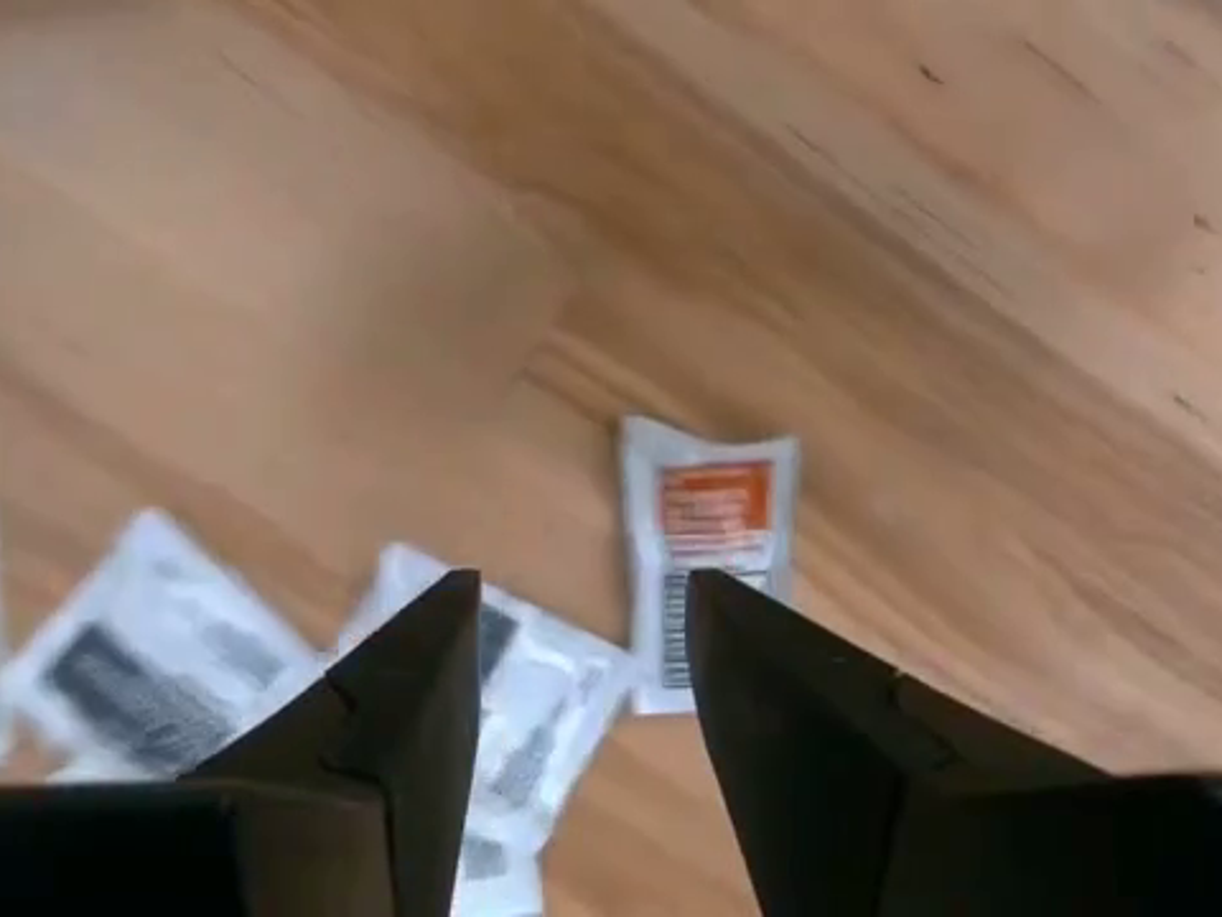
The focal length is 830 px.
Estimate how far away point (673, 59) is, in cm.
14.5
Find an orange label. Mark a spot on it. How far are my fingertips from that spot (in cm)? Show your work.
Where the fingertips would meet: pixel (592, 605), depth: about 10.9 cm
Orange label: pixel (711, 538), depth: about 16.3 cm
Ahead = object depth - fingertip depth = 16.3 - 10.9 = 5.4 cm
Right of the fingertips: about 2.9 cm
Down from the fingertips: about -0.4 cm
Distance = sqrt(ahead^2 + right^2 + down^2) = sqrt(5.4^2 + 2.9^2 + (-0.4)^2) = 6.1 cm
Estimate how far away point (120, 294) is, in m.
0.154
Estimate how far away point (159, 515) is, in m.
0.162
